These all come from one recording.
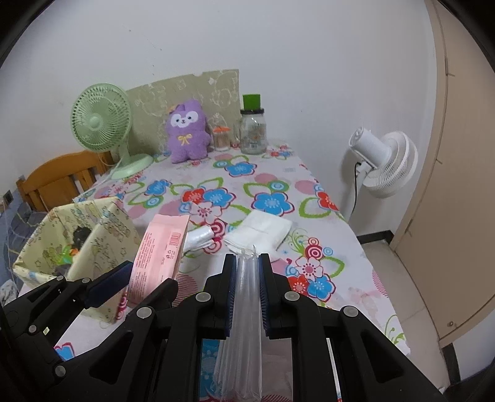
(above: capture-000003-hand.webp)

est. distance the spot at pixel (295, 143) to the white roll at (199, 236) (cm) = 60
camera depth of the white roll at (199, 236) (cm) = 28
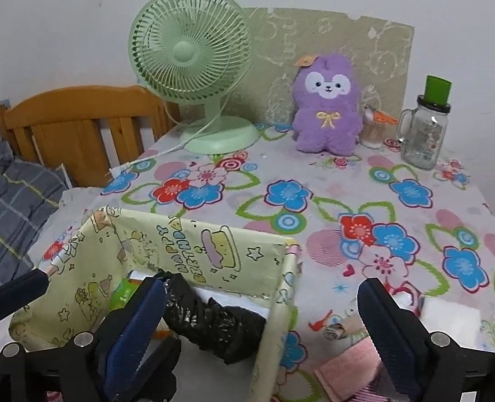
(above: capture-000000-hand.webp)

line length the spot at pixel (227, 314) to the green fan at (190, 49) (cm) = 39
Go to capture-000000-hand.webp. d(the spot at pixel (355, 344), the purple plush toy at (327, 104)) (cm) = 44
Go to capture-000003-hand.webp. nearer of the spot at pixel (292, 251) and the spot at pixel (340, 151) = spot at pixel (292, 251)
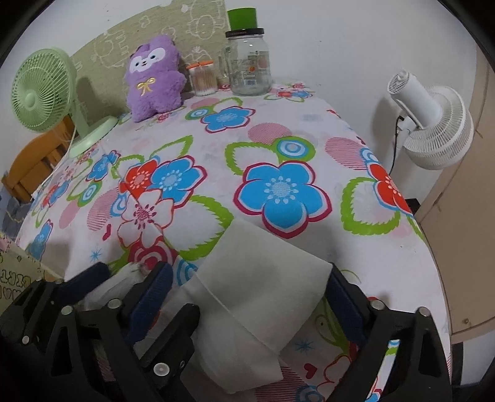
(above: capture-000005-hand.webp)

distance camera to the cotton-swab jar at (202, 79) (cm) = 34
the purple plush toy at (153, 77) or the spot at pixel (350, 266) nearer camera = spot at pixel (350, 266)
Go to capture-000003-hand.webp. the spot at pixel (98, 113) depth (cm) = 36
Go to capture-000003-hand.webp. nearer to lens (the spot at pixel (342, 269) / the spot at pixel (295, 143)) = spot at pixel (342, 269)
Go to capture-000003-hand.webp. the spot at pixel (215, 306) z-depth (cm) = 8
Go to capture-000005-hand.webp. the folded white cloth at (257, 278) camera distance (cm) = 11
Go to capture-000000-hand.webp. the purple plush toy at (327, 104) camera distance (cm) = 51
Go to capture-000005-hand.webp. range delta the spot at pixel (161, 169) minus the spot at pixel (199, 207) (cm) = 4
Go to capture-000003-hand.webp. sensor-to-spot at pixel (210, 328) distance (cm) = 7
